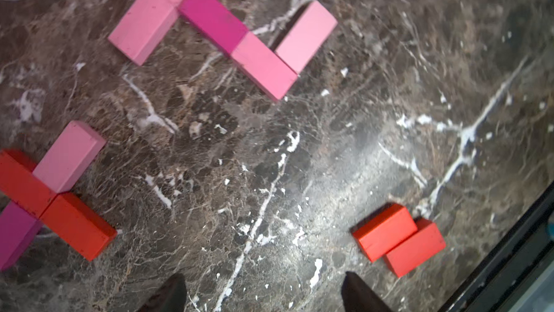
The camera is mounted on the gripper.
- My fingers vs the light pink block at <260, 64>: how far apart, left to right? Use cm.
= left 0.2
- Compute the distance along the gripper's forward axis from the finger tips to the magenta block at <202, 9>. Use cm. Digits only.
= 16.8
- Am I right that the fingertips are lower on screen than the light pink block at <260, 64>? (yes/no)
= yes
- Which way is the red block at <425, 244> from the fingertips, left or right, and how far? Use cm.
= right 17.0
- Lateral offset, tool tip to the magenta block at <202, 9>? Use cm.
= left 5.5
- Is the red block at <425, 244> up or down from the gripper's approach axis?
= down
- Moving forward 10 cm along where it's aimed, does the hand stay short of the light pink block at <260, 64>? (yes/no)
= yes
